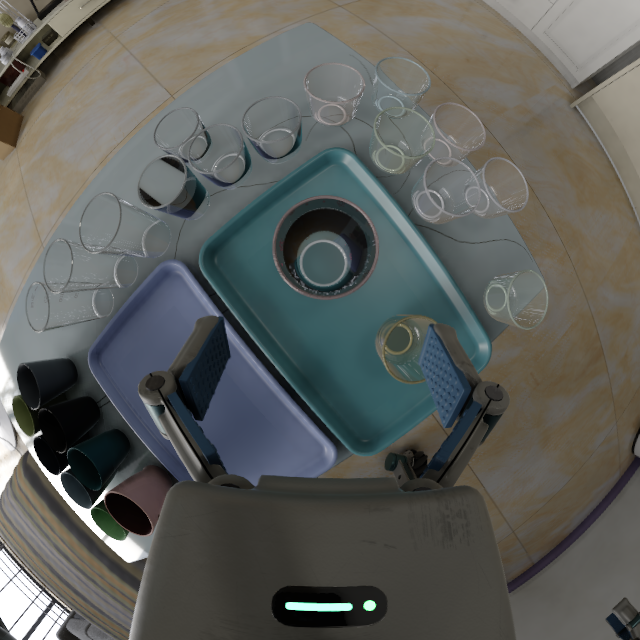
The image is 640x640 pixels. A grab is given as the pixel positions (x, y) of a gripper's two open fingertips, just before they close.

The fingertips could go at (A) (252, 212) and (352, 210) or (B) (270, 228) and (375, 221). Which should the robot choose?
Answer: B

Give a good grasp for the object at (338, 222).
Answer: [[272, 272], [378, 273]]

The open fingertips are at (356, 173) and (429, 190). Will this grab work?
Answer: No

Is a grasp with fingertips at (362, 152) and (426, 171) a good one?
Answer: No

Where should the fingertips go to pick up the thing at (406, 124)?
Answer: [[368, 122], [433, 158]]

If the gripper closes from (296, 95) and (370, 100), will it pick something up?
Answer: Yes

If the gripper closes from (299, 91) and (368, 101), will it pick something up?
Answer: Yes

